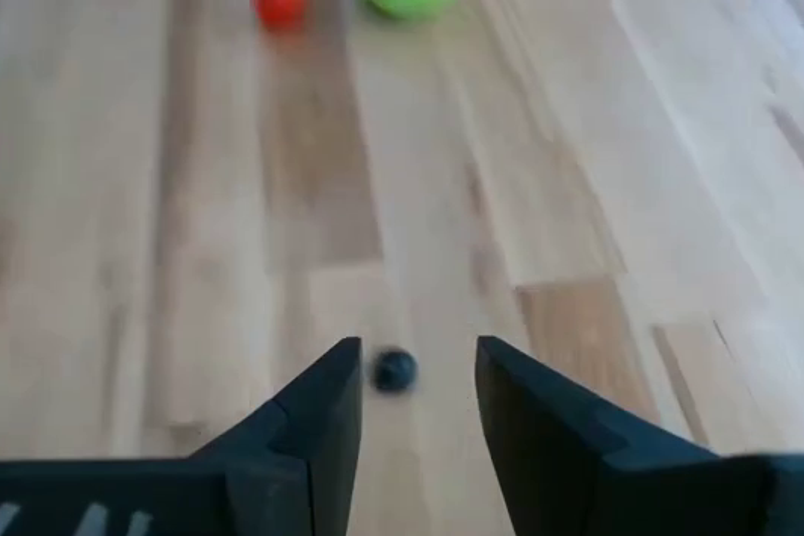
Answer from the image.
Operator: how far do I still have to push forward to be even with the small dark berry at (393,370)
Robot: 4.1 centimetres
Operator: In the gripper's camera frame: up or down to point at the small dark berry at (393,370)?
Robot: down
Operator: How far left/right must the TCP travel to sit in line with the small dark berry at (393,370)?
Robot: left 0.6 centimetres
